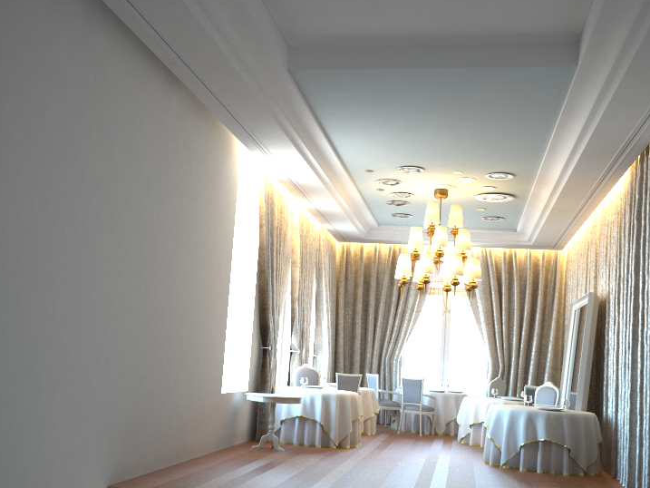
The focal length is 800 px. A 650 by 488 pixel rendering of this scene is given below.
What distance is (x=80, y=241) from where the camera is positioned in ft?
21.8

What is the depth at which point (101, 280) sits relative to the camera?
7.09m

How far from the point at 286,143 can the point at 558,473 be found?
585 cm

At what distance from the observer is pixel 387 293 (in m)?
18.6

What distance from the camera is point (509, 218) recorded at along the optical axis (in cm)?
1597

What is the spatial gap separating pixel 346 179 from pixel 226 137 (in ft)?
10.2

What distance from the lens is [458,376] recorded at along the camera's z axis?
80.6 feet

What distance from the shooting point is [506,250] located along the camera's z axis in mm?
18184

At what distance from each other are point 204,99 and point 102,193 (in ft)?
7.24

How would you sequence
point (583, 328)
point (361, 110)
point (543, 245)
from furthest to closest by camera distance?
1. point (543, 245)
2. point (583, 328)
3. point (361, 110)

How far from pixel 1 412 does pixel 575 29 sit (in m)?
6.06

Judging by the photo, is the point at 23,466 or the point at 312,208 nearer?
the point at 23,466

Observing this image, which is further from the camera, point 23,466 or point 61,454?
point 61,454

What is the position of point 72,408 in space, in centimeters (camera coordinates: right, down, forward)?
(-212, 138, 663)

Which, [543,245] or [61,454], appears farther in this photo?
[543,245]

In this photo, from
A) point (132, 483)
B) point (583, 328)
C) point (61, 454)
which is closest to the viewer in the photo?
point (61, 454)

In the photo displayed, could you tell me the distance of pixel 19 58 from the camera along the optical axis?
566 cm

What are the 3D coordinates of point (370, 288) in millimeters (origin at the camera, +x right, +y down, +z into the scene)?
(1031, 1028, 18474)

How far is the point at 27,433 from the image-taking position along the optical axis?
19.4 ft

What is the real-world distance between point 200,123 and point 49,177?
363 centimetres

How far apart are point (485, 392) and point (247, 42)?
11967 mm

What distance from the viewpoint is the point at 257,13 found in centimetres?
730

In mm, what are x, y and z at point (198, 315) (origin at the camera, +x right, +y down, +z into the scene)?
(-1549, 869, 9730)
